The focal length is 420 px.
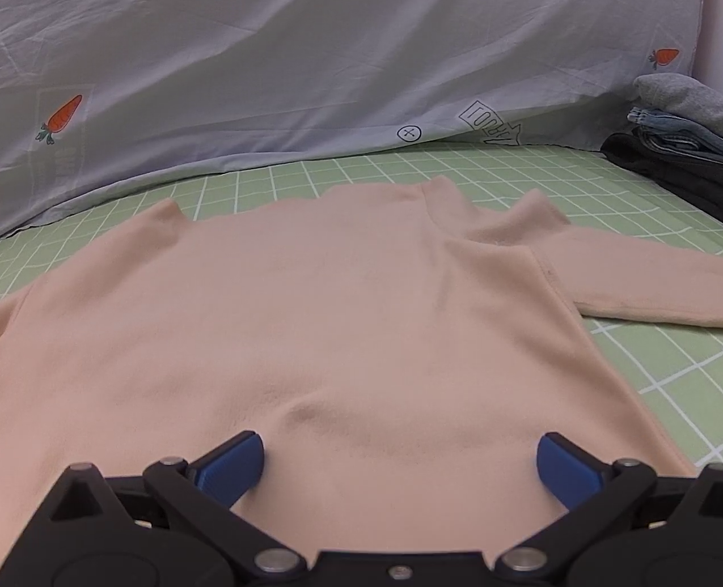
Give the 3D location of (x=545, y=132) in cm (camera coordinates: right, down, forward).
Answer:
(26.4, -24.4, 55.2)

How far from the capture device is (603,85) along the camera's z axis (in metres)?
0.489

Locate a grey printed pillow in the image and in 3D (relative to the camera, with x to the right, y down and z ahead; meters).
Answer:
(281, 55), at (-0.103, -0.291, 0.451)

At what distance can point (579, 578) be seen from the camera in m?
0.042

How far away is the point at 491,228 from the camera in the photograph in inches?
10.96

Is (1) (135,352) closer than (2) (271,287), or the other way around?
(1) (135,352)

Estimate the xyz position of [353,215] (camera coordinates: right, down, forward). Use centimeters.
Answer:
(-0.7, -6.3, 33.6)

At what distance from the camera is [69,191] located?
43.5 cm

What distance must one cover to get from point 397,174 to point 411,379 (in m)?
0.296

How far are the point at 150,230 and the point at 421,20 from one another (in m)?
0.401

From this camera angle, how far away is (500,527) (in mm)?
122

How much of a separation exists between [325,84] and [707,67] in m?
0.668

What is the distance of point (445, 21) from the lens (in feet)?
1.472

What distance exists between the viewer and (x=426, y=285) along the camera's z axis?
250mm

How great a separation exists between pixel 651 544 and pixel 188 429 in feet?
0.542

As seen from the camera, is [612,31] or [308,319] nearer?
[308,319]

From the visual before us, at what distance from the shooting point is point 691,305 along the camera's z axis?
220mm

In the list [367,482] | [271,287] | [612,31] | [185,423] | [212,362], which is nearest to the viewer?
[367,482]
